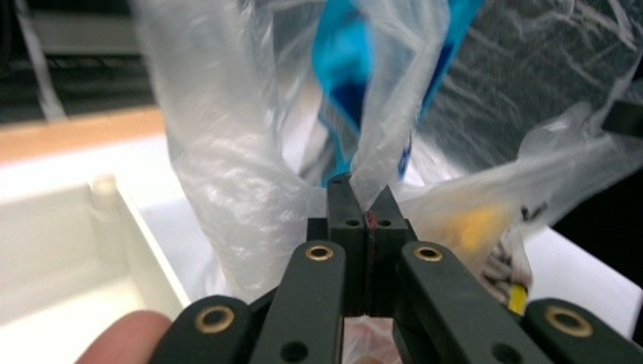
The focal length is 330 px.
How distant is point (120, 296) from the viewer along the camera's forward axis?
9.70 inches

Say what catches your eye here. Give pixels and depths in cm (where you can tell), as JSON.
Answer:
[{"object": "white tray", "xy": [128, 234], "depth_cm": 23.3}, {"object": "blue packet", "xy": [341, 69]}, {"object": "plastic bag", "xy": [228, 175]}]

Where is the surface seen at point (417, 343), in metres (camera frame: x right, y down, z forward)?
(0.020, 0.033, 0.067)

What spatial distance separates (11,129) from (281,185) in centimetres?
41.9

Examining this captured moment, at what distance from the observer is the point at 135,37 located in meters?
1.46

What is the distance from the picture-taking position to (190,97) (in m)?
0.13

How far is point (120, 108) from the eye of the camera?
150.7cm

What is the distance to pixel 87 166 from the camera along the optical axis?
0.34m

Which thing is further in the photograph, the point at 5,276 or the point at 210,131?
the point at 5,276

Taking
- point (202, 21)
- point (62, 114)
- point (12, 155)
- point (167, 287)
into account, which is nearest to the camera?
point (202, 21)

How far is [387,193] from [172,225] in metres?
0.26

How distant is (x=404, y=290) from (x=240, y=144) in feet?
0.30

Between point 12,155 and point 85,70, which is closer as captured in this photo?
point 12,155

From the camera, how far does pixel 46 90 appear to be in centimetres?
131.1

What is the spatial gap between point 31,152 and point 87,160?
0.06 m

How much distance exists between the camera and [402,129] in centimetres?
10.5

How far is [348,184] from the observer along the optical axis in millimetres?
110

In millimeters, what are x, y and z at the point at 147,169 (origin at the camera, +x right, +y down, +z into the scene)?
(-190, -15, 358)
